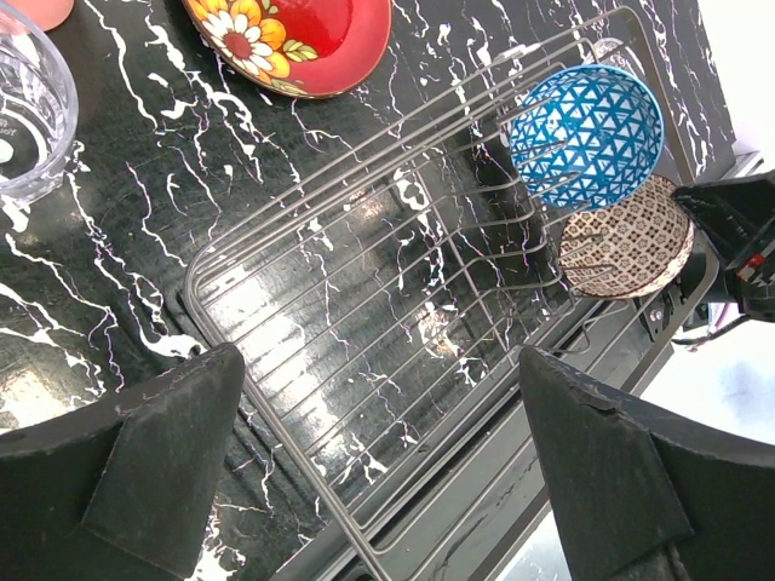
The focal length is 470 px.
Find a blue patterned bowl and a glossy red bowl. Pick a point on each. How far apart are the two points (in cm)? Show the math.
Blue patterned bowl: at (598, 109), depth ≈ 36.8 cm
Glossy red bowl: at (313, 49), depth ≈ 34.5 cm
Difference across the image ≈ 22.3 cm
Depth difference = 36.8 - 34.5 = 2.3 cm
Total distance = √(difference across the image² + depth difference²) = √(22.3² + 2.3²) = 22.4 cm
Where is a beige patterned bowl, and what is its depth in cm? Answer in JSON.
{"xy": [623, 251], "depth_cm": 42.2}
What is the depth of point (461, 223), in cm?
42.3
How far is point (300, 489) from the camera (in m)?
0.344
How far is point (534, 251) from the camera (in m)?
0.459
